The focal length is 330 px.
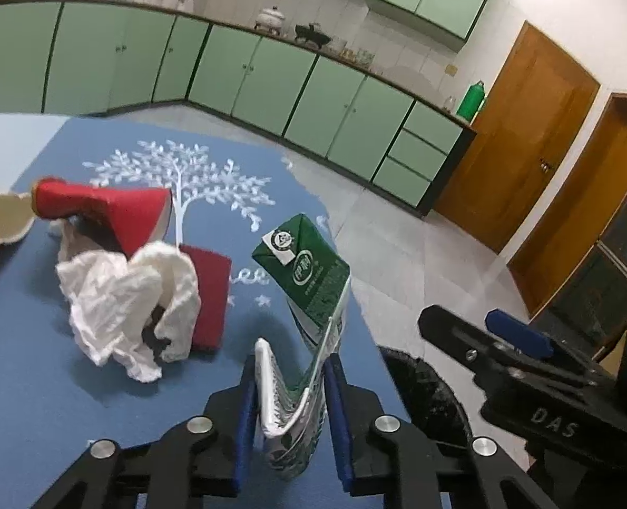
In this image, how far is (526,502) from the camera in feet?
0.140

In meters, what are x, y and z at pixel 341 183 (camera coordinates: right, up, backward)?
(0.192, 0.479, -2.136)

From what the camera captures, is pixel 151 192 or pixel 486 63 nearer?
pixel 151 192

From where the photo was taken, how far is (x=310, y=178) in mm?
1955

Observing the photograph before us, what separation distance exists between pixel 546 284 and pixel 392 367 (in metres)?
2.302

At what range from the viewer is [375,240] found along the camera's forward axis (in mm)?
1640

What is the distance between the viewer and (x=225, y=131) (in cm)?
208.8

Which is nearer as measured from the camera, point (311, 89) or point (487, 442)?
point (487, 442)

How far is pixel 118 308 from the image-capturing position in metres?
0.123

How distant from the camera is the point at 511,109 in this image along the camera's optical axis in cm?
213.3

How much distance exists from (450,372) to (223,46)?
2.559 meters

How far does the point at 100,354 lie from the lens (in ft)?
0.373

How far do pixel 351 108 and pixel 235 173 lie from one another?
1.944 m

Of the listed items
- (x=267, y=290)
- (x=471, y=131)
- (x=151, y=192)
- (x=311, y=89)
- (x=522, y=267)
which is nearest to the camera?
(x=151, y=192)

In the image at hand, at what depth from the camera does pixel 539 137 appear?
214.5 centimetres

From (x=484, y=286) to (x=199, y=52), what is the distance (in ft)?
8.854

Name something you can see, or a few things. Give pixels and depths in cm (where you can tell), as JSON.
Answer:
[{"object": "red paper cup", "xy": [108, 211], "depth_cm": 15.0}, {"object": "blue tablecloth", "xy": [29, 422]}]

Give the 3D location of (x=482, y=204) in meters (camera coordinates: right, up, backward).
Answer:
(1.494, 0.462, -2.553)
